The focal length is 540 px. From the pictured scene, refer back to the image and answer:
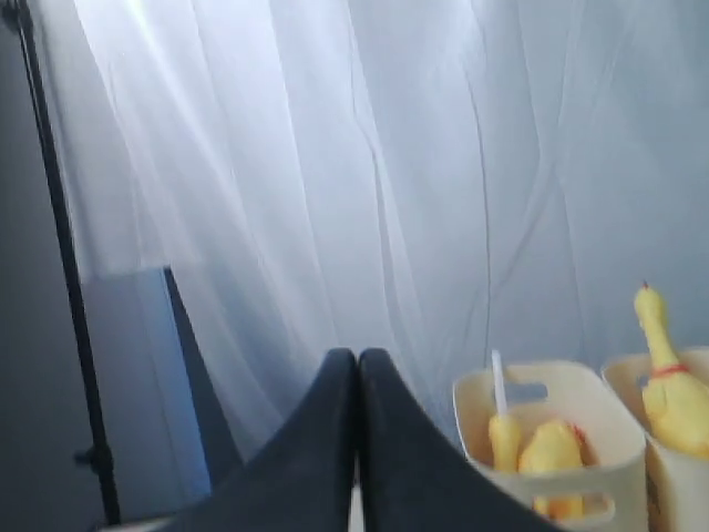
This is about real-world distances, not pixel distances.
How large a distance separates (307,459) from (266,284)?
888 millimetres

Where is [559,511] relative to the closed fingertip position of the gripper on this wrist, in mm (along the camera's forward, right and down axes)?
(431, 205, 238)

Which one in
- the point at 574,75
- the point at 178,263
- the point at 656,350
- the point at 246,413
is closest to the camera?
the point at 656,350

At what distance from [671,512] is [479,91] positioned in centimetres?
59.1

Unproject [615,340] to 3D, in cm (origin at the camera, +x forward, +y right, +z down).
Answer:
(90.4, 43.1, 16.4)

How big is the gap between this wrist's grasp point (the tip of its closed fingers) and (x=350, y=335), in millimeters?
826

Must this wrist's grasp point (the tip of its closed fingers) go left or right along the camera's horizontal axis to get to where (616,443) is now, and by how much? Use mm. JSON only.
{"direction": "right", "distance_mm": 298}

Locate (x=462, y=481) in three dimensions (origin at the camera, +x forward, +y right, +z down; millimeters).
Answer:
(70, 14, 30)

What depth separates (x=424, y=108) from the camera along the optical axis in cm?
84.6

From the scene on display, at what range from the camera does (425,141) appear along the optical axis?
0.854 metres

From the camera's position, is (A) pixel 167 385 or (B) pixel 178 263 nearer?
(B) pixel 178 263

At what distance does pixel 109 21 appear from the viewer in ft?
2.885

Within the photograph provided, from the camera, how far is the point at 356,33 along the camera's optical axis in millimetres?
838

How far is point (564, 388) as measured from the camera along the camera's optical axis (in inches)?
28.97

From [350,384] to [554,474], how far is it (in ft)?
1.616

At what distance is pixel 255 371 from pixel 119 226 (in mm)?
359

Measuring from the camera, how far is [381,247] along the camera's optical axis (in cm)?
89.2

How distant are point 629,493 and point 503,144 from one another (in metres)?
0.510

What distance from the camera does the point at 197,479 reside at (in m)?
1.186

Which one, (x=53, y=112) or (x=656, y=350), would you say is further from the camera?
(x=53, y=112)

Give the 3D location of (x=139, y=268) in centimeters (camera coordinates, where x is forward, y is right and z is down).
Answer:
(97.2, -38.0, 4.9)

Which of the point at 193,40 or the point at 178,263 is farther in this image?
the point at 178,263

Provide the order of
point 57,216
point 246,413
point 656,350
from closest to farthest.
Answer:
point 656,350 → point 57,216 → point 246,413

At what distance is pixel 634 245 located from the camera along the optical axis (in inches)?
34.43

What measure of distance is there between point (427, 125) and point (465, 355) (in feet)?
1.257

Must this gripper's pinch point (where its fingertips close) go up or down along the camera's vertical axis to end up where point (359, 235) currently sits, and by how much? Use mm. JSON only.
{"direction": "up", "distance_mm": 41}

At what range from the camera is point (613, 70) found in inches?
32.56
